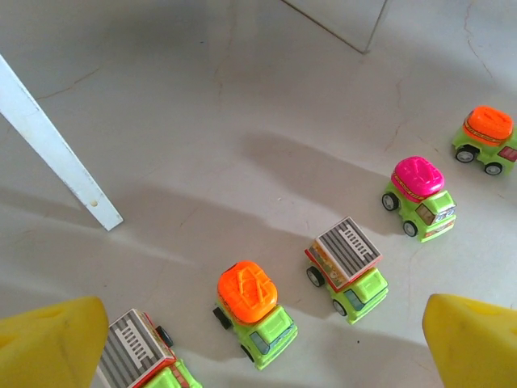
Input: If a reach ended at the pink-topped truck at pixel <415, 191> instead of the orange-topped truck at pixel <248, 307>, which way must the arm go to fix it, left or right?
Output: Left.
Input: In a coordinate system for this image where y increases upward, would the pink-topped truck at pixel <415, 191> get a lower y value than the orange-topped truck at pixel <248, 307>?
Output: No.
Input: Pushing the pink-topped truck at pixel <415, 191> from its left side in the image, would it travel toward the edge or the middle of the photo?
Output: The edge.
